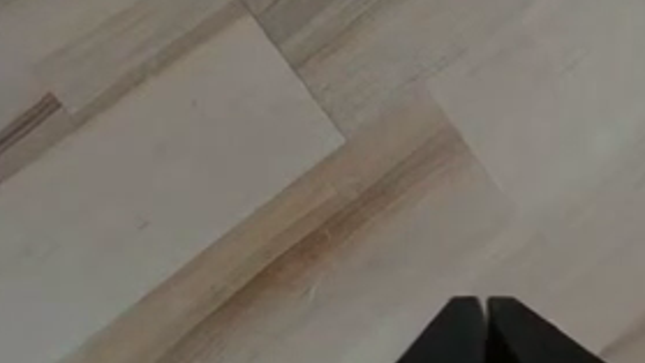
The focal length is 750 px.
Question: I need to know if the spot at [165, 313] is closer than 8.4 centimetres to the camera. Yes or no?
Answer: no

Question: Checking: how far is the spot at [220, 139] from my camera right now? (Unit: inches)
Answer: 7.9 inches

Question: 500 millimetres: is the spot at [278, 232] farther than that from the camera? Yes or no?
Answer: no

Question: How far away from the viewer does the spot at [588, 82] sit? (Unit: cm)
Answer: 20.8 centimetres

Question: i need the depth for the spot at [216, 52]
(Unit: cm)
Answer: 20.0 centimetres

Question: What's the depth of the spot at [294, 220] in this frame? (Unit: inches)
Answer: 8.0 inches

